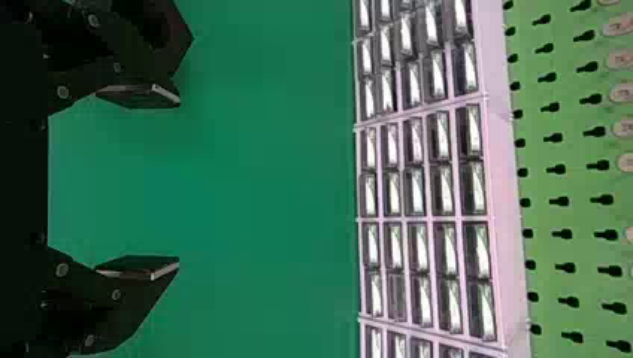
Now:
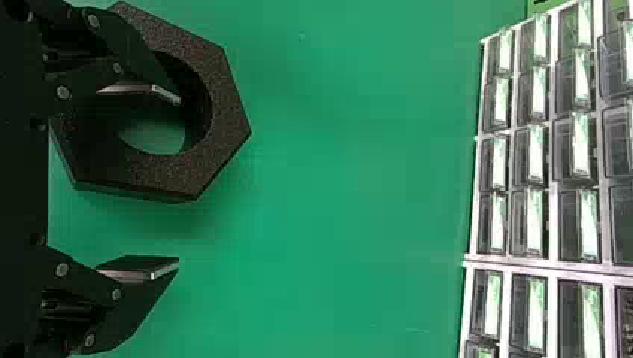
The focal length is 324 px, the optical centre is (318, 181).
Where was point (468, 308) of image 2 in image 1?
[358, 156]
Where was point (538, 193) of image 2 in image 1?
[388, 70]
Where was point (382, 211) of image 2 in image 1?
[288, 94]
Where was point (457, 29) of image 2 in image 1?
out of view
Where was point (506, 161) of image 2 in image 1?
[371, 55]
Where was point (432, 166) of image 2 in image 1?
[320, 64]
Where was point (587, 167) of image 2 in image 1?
[410, 47]
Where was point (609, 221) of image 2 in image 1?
[423, 78]
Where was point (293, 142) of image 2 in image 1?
[218, 49]
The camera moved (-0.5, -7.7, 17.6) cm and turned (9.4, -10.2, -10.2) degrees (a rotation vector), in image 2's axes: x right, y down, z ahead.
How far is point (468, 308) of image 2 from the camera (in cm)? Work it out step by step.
Match in image 1: (358, 156)
Lens distortion: small
Corrected for the turn = (358, 156) rotated by (-9.4, 10.2, 10.2) degrees = (418, 222)
Disparity in y = 222 - 308 = -86 px
Pixels from centre = 222 - 181 = 41 px
Depth = (focal length · move down - pixels from centre · move ahead) / disparity = (324 · (-7.7) - 41 · 17.6) / (-86) = (-2494.8 - 721.6) / (-86) = -3216.4 / (-86) = 37.4 cm
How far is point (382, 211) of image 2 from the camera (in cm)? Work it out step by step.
Match in image 1: (288, 94)
Lens distortion: small
Corrected for the turn = (288, 94) rotated by (-9.4, 10.2, 10.2) degrees = (357, 150)
Disparity in y = 150 - 211 = -61 px
Pixels from centre = 150 - 181 = -31 px
Depth = (focal length · move down - pixels from centre · move ahead) / disparity = (324 · (-7.7) - (-31) · 17.6) / (-61) = (-2494.8 - (-545.6)) / (-61) = -1949.2 / (-61) = 32.0 cm
